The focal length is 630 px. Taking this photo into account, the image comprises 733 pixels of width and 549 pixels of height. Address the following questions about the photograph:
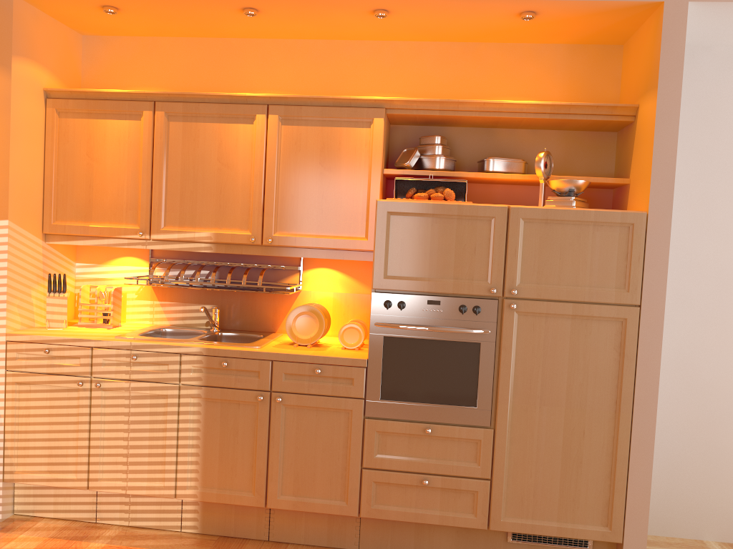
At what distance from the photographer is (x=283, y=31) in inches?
133

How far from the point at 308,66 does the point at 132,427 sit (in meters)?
2.11

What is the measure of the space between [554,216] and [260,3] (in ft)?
5.55

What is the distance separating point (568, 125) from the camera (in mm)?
3236

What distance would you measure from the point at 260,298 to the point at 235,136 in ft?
3.00

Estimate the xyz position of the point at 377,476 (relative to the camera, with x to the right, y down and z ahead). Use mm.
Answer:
(52, 944, 2964)

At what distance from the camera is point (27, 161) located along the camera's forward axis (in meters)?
3.23

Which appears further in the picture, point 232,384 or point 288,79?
point 288,79

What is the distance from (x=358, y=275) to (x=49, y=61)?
78.6 inches

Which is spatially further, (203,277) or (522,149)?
(203,277)

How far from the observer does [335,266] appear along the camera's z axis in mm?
3546

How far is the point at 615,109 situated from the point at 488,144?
67 cm

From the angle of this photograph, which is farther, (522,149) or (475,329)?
(522,149)

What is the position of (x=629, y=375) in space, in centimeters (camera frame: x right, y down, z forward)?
(117, 45, 282)

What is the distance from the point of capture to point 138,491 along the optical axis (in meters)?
3.10

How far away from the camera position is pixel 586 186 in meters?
2.90

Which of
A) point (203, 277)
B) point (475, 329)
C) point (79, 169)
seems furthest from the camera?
point (203, 277)

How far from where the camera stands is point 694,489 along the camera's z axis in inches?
133

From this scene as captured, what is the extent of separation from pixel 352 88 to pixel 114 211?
1435 millimetres

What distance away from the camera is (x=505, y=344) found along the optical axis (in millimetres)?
2870

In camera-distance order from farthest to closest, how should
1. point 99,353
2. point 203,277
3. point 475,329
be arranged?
1. point 203,277
2. point 99,353
3. point 475,329

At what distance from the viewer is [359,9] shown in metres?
3.01

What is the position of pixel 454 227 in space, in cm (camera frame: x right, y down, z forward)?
(40, -21, 288)
